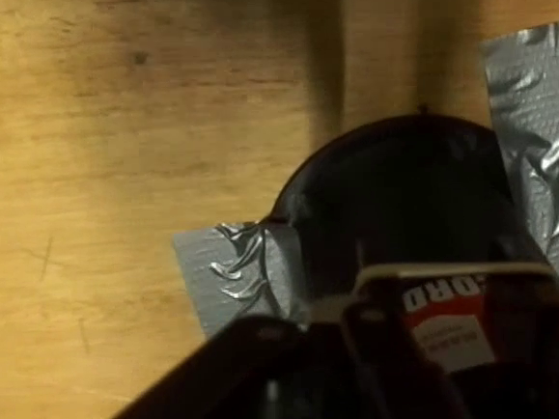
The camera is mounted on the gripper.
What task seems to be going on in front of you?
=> Handling a dark object taped to a wooden surface
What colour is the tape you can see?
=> Silver-grey
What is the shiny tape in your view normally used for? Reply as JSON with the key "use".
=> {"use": "sticking, sealing or holding things in place"}
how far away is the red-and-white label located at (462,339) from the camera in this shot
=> 13.5 centimeters.
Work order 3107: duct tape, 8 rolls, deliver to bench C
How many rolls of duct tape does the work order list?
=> 8 rolls
